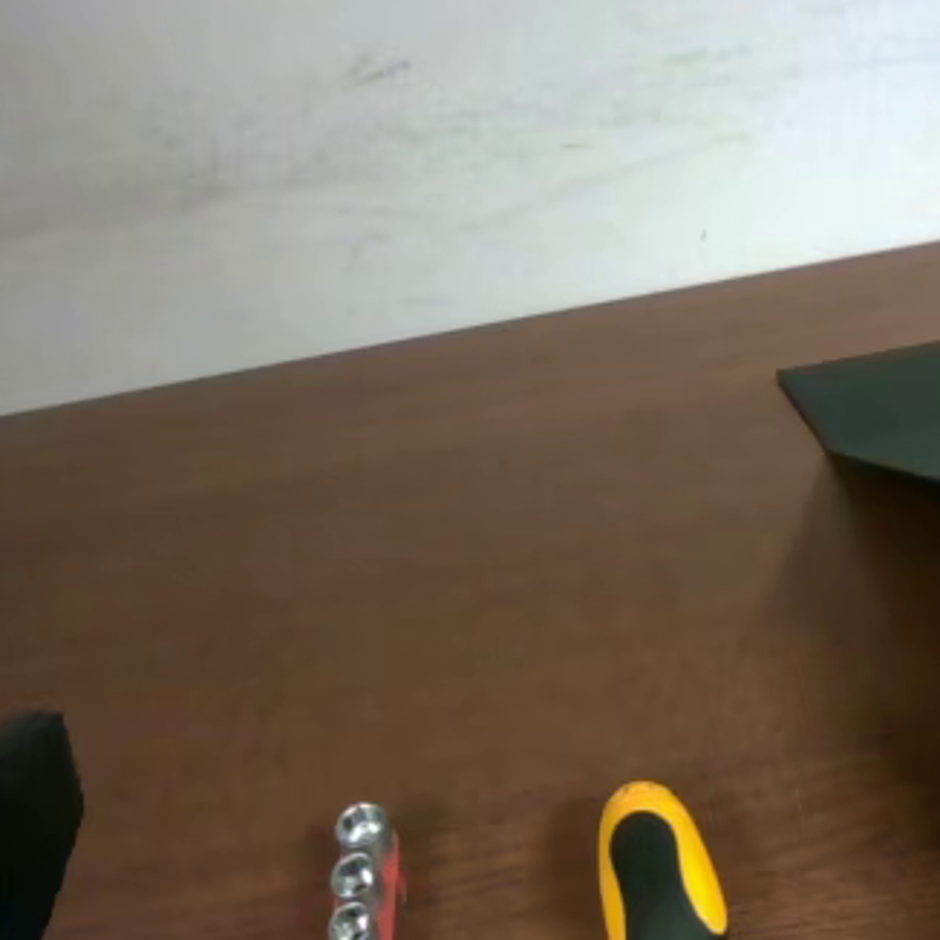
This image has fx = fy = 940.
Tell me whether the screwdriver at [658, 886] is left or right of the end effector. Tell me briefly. Going by the photo, right.
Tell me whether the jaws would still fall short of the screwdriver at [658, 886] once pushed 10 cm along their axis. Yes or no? no
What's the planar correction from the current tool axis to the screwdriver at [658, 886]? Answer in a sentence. Move the gripper 3.4 cm to the right and 13.2 cm down.
